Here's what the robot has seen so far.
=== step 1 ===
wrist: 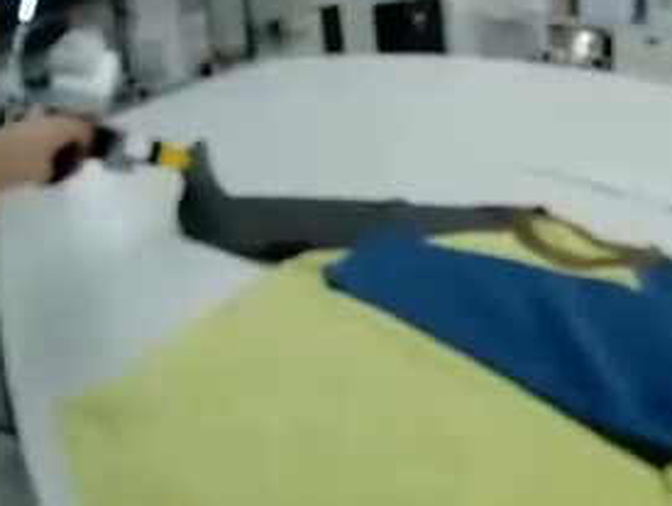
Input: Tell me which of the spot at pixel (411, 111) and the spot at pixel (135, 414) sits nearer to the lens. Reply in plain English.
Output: Between the spot at pixel (135, 414) and the spot at pixel (411, 111), the nearer to the camera turns out to be the spot at pixel (135, 414).
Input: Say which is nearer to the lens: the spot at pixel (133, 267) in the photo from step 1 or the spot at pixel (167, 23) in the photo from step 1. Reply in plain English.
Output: Between the spot at pixel (133, 267) in the photo from step 1 and the spot at pixel (167, 23) in the photo from step 1, the one that comes first in depth is the spot at pixel (133, 267) in the photo from step 1.
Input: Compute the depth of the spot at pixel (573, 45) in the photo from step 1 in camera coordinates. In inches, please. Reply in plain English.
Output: Seen from the camera, the spot at pixel (573, 45) in the photo from step 1 lies at a depth of 105.2 inches.
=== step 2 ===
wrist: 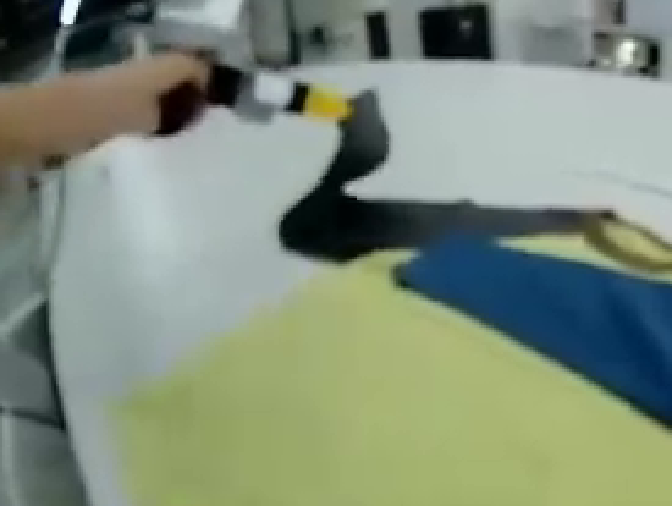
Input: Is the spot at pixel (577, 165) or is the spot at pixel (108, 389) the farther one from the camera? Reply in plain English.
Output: As for the spot at pixel (577, 165) and the spot at pixel (108, 389), the farther away is the spot at pixel (577, 165).
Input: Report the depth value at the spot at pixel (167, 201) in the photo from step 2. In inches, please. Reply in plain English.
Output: Relative to the camera, the spot at pixel (167, 201) in the photo from step 2 sits at a depth of 30.4 inches.
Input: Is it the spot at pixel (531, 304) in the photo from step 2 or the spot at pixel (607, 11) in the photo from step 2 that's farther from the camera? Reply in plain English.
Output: Between the spot at pixel (531, 304) in the photo from step 2 and the spot at pixel (607, 11) in the photo from step 2, the one lying at greater depth is the spot at pixel (607, 11) in the photo from step 2.
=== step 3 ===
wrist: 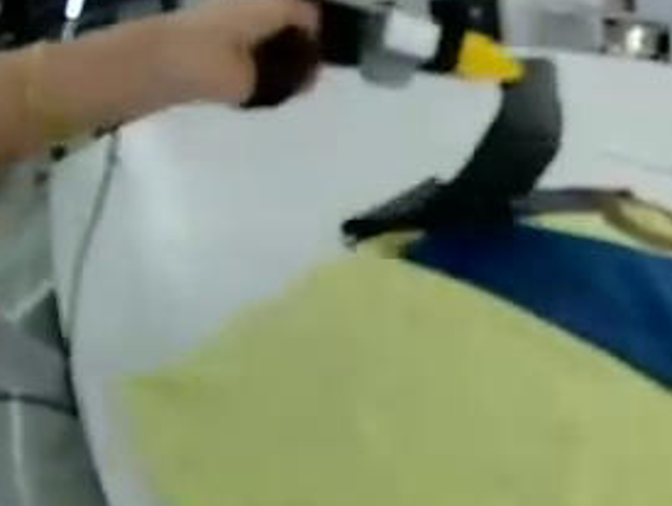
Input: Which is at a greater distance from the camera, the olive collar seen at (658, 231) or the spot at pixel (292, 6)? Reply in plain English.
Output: Looking at the olive collar seen at (658, 231) and the spot at pixel (292, 6), the one further back is the olive collar seen at (658, 231).
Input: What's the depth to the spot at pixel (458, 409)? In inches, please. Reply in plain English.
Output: The camera depth at the spot at pixel (458, 409) is 10.2 inches.
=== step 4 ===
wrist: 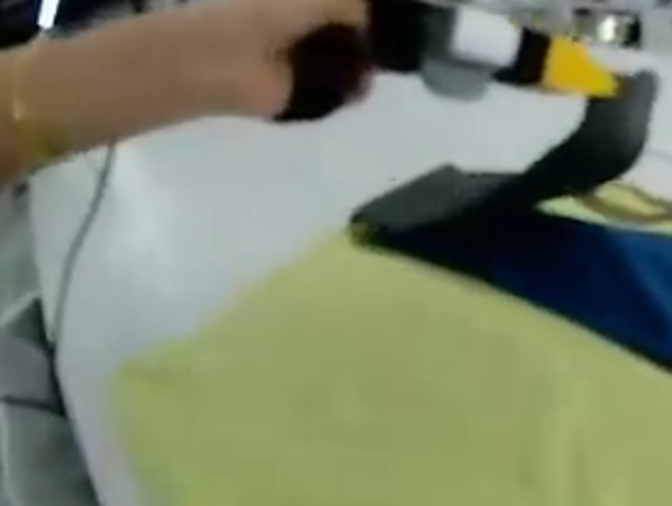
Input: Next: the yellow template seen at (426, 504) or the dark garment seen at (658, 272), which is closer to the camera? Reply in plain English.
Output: Between the dark garment seen at (658, 272) and the yellow template seen at (426, 504), the nearer to the camera turns out to be the yellow template.
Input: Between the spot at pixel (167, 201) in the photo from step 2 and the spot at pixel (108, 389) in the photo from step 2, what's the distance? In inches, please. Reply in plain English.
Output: The distance from the spot at pixel (167, 201) in the photo from step 2 to the spot at pixel (108, 389) in the photo from step 2 is 17.3 inches.
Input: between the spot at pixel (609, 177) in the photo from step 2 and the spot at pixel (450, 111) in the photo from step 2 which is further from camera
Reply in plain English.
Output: Of the spot at pixel (609, 177) in the photo from step 2 and the spot at pixel (450, 111) in the photo from step 2, the one sitting further away is the spot at pixel (450, 111) in the photo from step 2.
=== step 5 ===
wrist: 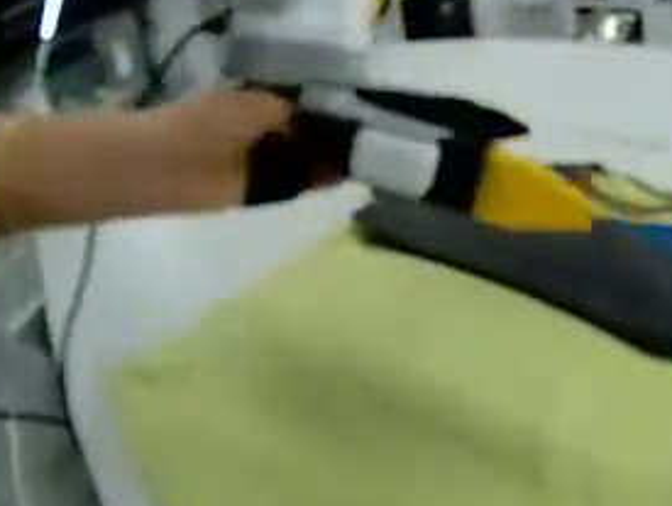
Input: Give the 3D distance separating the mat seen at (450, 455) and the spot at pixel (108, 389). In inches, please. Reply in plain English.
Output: The straight-line distance between the mat seen at (450, 455) and the spot at pixel (108, 389) is 10.5 inches.
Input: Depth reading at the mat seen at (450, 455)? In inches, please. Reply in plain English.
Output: The distance from the camera to the mat seen at (450, 455) is 8.7 inches.
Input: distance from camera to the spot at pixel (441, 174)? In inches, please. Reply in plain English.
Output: Measured from the camera, the spot at pixel (441, 174) is 8.6 inches away.
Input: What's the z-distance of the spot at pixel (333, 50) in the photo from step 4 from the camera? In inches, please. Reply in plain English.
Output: The camera's distance to the spot at pixel (333, 50) in the photo from step 4 comes out to 8.7 inches.
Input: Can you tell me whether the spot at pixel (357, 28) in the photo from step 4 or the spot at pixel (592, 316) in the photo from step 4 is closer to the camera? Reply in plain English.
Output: Of the spot at pixel (357, 28) in the photo from step 4 and the spot at pixel (592, 316) in the photo from step 4, the one in front from the camera's view is the spot at pixel (357, 28) in the photo from step 4.
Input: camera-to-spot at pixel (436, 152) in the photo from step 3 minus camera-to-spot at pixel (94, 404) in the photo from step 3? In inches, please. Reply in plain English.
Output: The spot at pixel (436, 152) in the photo from step 3 is farther from the camera than the spot at pixel (94, 404) in the photo from step 3 by 10.7 inches.
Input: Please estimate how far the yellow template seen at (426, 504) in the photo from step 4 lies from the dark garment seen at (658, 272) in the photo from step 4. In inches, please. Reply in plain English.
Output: The distance from the yellow template seen at (426, 504) in the photo from step 4 to the dark garment seen at (658, 272) in the photo from step 4 is 8.5 inches.
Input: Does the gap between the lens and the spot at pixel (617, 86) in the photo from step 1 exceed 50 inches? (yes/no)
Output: no
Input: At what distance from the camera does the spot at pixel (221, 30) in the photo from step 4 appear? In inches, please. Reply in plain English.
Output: The camera sees the spot at pixel (221, 30) in the photo from step 4 at a depth of 7.8 inches.
